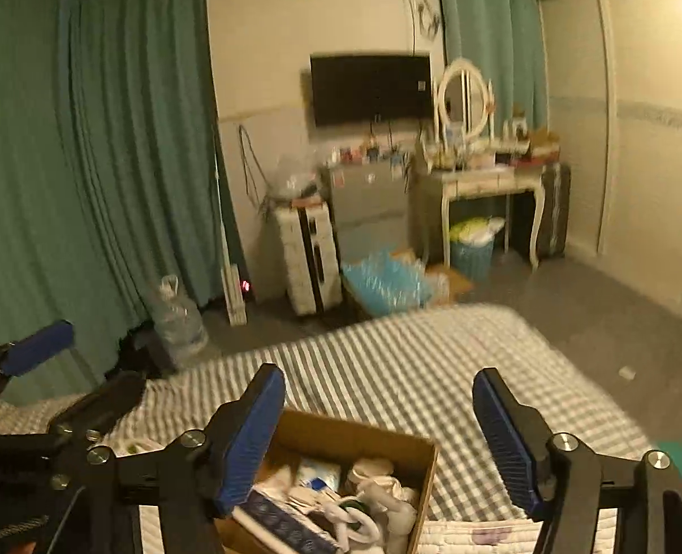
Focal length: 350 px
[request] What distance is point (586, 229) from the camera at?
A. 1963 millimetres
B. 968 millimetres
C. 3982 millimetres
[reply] A. 1963 millimetres
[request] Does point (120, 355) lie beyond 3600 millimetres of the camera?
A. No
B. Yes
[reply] A. No
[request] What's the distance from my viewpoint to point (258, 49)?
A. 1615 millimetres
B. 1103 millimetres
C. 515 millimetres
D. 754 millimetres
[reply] A. 1615 millimetres
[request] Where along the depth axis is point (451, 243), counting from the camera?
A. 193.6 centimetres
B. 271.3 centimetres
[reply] A. 193.6 centimetres
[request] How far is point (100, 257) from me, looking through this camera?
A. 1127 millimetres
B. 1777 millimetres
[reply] B. 1777 millimetres
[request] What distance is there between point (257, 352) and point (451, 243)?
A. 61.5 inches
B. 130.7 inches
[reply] A. 61.5 inches
